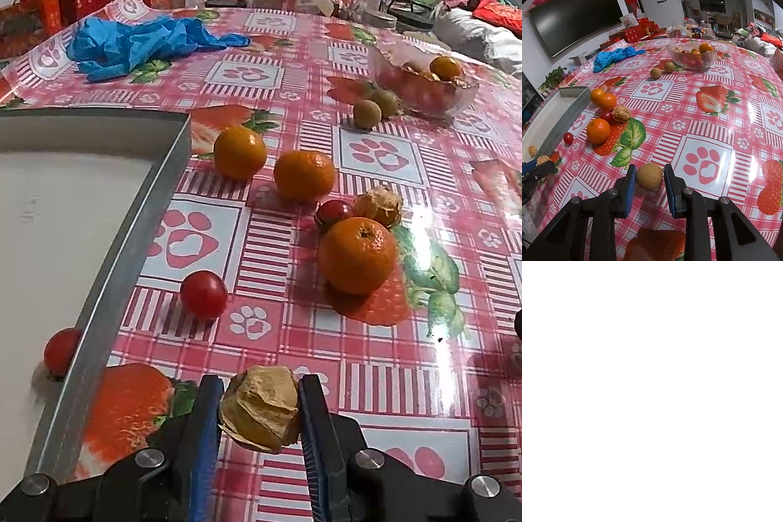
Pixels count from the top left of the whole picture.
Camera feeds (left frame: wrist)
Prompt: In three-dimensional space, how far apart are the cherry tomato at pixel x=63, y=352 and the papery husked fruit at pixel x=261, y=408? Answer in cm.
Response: About 8.9 centimetres apart.

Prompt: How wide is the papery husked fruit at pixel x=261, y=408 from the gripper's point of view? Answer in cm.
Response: I'd estimate 2.2 centimetres.

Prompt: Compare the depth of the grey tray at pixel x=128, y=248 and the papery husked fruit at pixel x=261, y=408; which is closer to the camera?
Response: That's the papery husked fruit.

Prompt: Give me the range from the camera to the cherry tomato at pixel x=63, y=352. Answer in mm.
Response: Depth: 139 millimetres.

